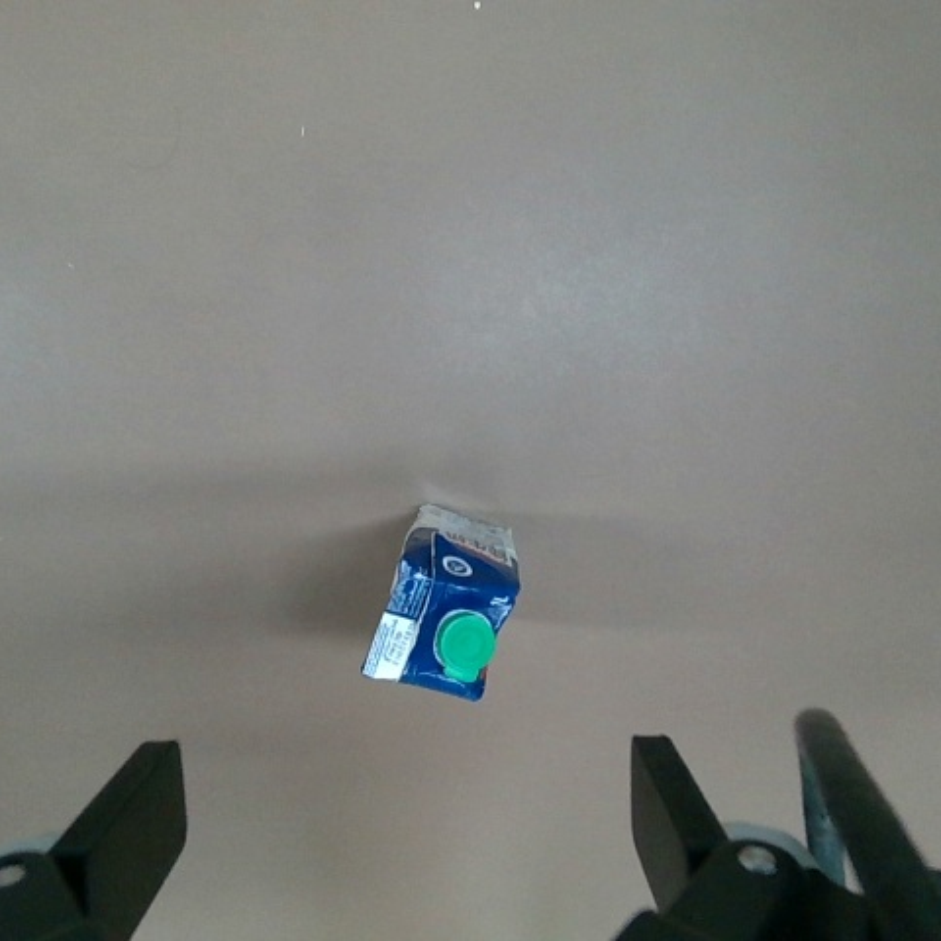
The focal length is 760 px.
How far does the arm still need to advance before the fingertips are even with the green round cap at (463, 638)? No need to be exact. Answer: It's 0.23 m.
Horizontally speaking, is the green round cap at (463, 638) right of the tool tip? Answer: yes
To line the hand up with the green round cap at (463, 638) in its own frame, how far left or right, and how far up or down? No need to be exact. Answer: The gripper should go 0.02 m to the right and 0.06 m down.
